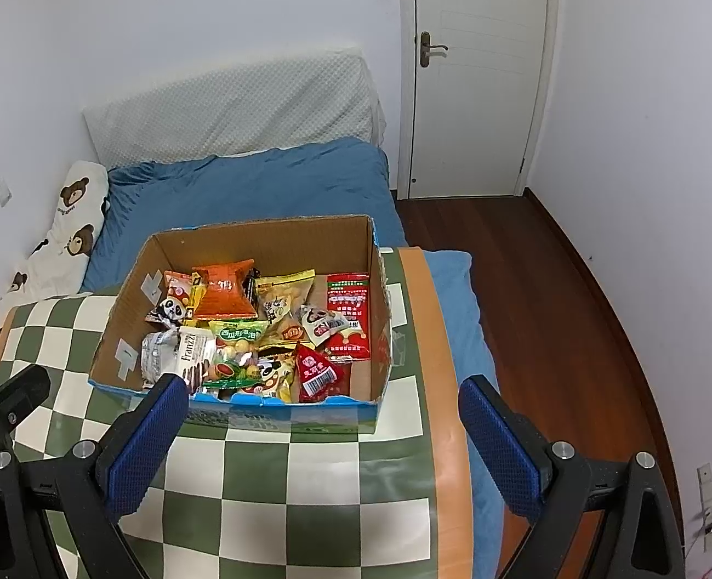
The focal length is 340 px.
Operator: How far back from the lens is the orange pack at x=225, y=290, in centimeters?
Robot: Looks like 40.6 cm.
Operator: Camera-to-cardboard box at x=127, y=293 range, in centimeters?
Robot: 38.6 cm.
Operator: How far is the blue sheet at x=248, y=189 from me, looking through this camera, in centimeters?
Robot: It's roughly 129.1 cm from the lens.
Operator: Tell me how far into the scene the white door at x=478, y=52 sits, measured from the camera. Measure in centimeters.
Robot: Maybe 132.5 cm.
